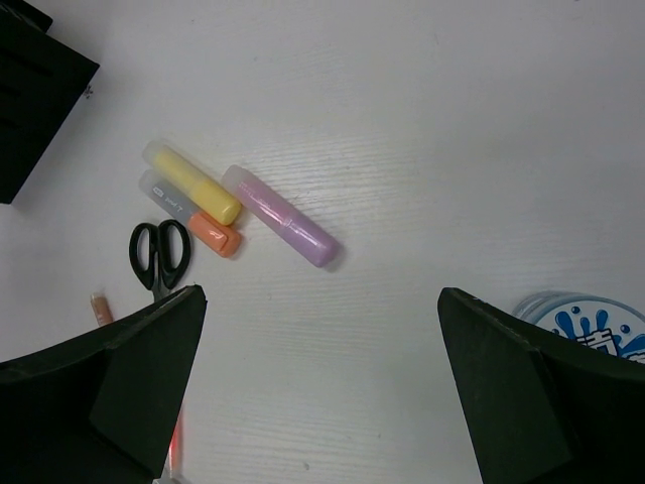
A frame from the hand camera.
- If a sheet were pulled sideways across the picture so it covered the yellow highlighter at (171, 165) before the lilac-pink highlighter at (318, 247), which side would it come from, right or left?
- left
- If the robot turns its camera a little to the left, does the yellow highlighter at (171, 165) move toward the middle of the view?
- yes
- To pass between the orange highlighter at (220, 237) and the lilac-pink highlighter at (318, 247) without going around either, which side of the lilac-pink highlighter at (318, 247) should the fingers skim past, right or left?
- left
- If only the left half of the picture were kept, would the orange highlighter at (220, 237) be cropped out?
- no
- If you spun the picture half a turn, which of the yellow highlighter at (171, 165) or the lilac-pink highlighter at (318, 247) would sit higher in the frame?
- the lilac-pink highlighter
